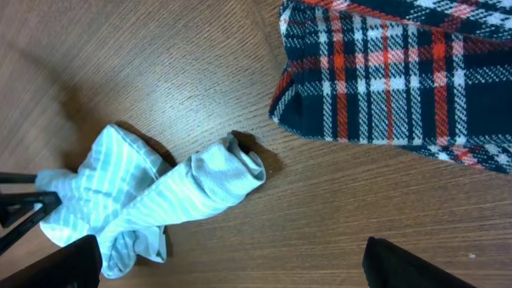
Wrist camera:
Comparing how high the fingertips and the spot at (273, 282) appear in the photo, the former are higher.
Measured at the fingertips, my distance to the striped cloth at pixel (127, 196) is 18 centimetres.
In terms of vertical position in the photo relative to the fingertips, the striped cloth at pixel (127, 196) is further up.
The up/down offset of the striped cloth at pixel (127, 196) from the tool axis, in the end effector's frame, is 7 centimetres down.
